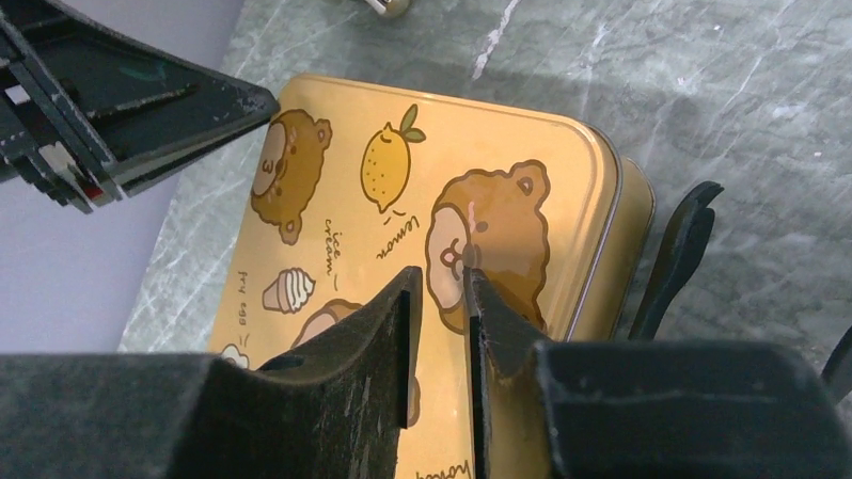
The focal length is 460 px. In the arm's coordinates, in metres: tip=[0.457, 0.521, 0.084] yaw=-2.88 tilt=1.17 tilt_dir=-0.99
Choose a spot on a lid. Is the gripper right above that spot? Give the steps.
Lid: pixel (438, 182)
Where the gripper would land: (459, 280)
Gap right in the picture ≈ -0.008 m
Gap up in the picture ≈ 0.035 m
Picture right, in the arm's axes = (cos(yaw), sin(yaw)) = (cos(-2.88), sin(-2.88)) = (-0.966, -0.259)
Picture up, in the arm's axes = (-sin(yaw), cos(yaw)) = (0.259, -0.966)
Move = gap right × picture right + gap up × picture up = -0.008 × (-0.966, -0.259) + 0.035 × (0.259, -0.966) = (0.017, -0.032) m
Goal = tip + move = (0.457, 0.521) + (0.017, -0.032) = (0.474, 0.489) m
Distance to move = √(0.017² + (-0.032)²) = 0.036 m
Lined up (within 0.02 m)? 0.036 ≥ 0.02, so no
